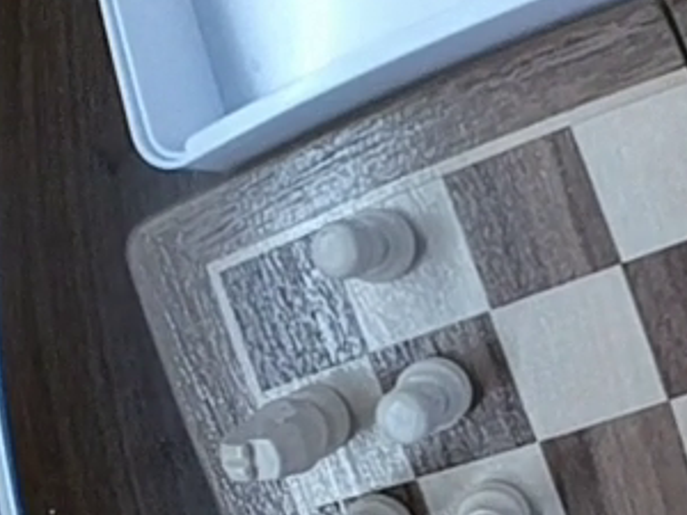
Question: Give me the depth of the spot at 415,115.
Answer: Approximately 16.8 centimetres.

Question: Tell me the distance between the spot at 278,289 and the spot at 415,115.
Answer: Just about 5.1 centimetres.

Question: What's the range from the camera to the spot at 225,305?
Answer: Roughly 18.8 centimetres from the viewpoint.

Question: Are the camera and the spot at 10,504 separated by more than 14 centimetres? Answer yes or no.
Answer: Yes.

